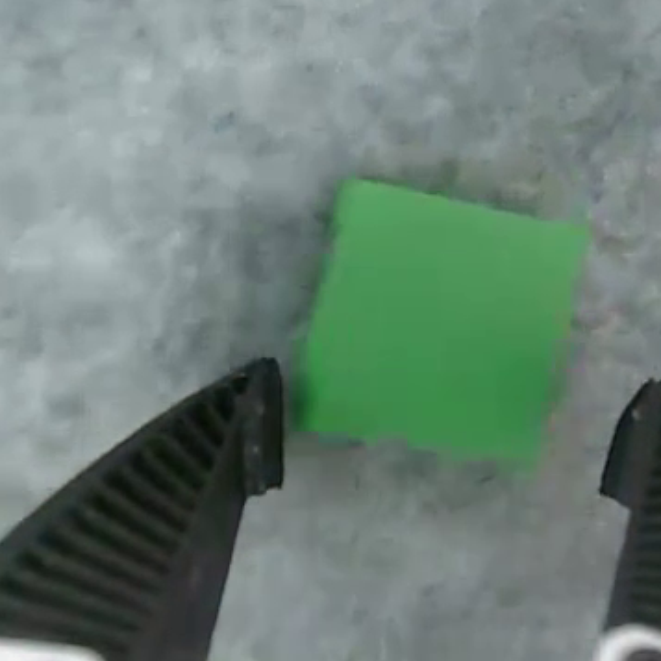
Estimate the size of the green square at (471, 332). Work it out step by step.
True size ≈ 3.8 cm
Edges: (316, 301), (563, 351)
Apparent size = √((563 − 316)² + (351 − 301)²) = 252 px
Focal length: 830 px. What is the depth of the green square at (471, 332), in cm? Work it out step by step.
Depth = focal length × true size / apparent size = 830 × 3.8 / 252 = 12.5 cm
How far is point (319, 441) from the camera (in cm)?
12.9
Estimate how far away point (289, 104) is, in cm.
12.2
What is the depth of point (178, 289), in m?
0.123
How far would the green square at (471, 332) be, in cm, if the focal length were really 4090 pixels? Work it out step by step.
Depth = focal length × true size / apparent size = 4090 × 3.8 / 252 = 61.7 cm
